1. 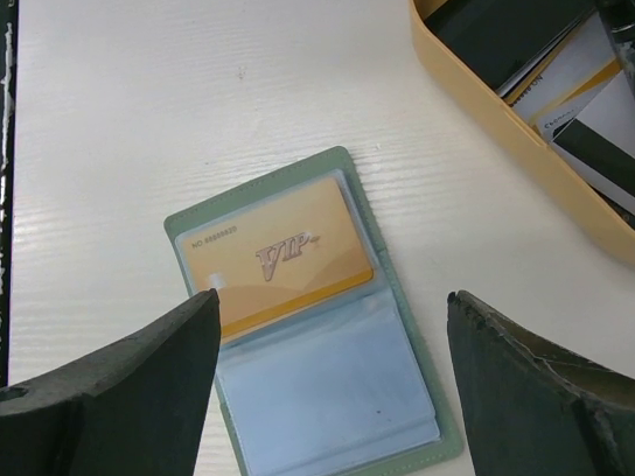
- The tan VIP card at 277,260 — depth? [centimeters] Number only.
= 25.0
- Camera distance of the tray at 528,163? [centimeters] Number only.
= 22.5
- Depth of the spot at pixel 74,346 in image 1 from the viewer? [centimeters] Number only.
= 27.6
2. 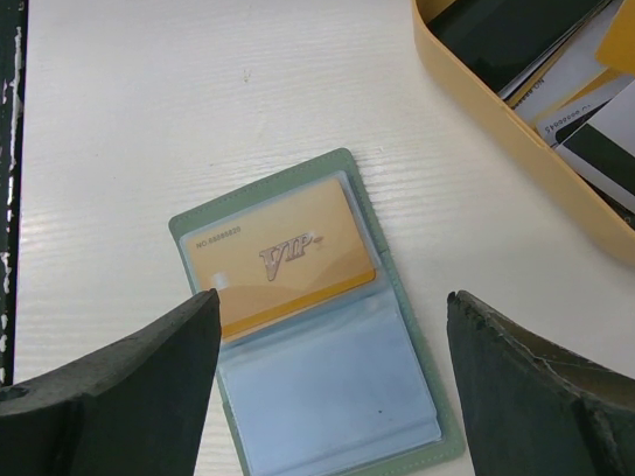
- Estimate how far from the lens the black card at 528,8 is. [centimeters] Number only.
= 24.0
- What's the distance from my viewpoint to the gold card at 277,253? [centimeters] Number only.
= 25.3
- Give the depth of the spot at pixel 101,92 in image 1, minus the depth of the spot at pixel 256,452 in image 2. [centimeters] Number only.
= 6.0
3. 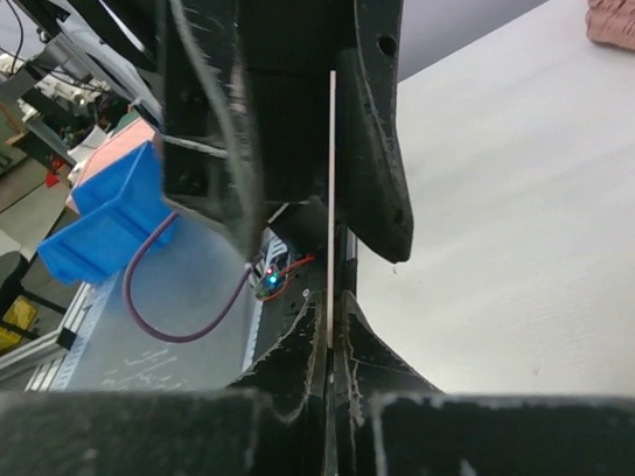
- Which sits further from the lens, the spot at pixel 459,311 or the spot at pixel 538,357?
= spot at pixel 459,311
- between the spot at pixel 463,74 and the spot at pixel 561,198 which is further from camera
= spot at pixel 463,74
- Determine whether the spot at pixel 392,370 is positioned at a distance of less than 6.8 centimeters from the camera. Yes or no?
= No
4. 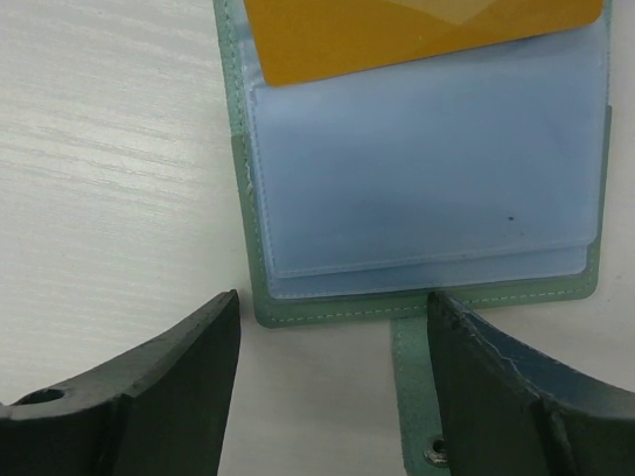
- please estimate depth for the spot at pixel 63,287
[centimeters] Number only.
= 15.1
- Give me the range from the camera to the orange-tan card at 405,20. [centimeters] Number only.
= 11.9
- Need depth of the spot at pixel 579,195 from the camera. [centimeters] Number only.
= 13.6
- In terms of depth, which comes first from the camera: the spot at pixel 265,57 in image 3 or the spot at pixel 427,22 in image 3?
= spot at pixel 265,57 in image 3
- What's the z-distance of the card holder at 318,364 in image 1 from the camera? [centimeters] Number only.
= 23.9
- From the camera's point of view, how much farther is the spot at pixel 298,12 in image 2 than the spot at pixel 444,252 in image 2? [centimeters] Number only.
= 4.1
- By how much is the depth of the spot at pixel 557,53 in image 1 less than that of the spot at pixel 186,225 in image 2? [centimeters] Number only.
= 4.2
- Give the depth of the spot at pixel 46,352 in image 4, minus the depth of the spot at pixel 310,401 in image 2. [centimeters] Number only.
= -8.2
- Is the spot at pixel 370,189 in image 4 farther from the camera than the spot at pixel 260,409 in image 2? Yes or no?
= No
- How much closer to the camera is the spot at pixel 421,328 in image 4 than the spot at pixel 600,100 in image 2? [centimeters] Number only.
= 7.4
